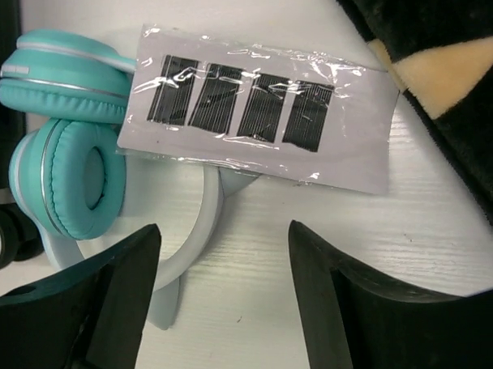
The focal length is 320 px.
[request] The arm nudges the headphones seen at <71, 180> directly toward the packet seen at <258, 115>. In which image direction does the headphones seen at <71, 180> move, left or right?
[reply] right
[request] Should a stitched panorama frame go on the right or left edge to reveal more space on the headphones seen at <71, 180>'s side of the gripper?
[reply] left
